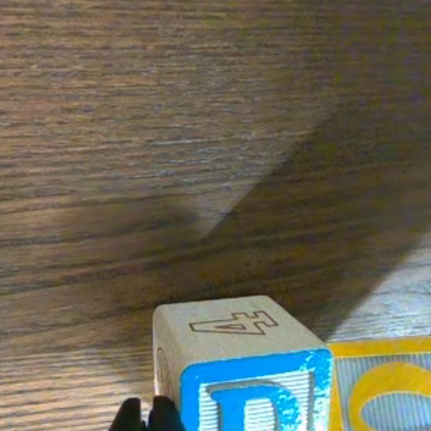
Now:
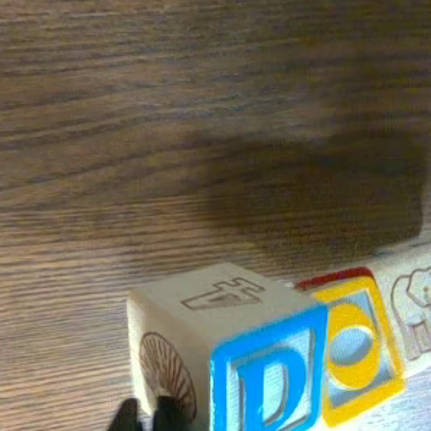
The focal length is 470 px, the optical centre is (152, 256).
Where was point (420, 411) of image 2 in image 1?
out of view
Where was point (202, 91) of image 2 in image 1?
[287, 218]
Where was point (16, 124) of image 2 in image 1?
[89, 256]
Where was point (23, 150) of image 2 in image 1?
[94, 283]
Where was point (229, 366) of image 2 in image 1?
moved
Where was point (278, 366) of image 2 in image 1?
moved
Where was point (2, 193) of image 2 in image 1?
[66, 330]
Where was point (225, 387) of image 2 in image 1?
moved
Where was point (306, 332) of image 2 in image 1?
moved
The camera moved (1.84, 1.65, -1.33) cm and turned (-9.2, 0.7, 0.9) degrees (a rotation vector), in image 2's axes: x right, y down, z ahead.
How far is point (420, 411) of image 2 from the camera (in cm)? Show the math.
Same point in image 1: out of view, so can't triangulate
Depth: about 20.8 cm
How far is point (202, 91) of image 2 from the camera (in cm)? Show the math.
Same point in image 1: (287, 218)
Lens distortion: small
With the camera's turn undone = (287, 218) rotated by (9.2, -0.7, -0.9) degrees = (283, 138)
Parallax in x = 283 - 202 = 81 px
Pixels from centre = 283 - 152 = 131 px
Depth = (focal length * move right - pixels from centre * move ahead) / parallax = (470 * 1.84 - 131 * (-1.33)) / 81 = (864.8 - (-174.23)) / 81 = 1039.03 / 81 = 12.8 cm
